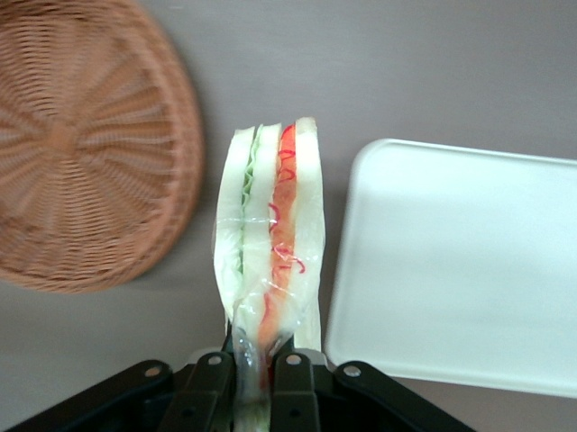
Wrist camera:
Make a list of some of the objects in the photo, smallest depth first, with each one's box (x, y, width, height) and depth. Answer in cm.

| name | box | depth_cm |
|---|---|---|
| brown wicker basket | [0, 0, 204, 292] | 34.1 |
| white tray | [325, 140, 252, 257] | 37.2 |

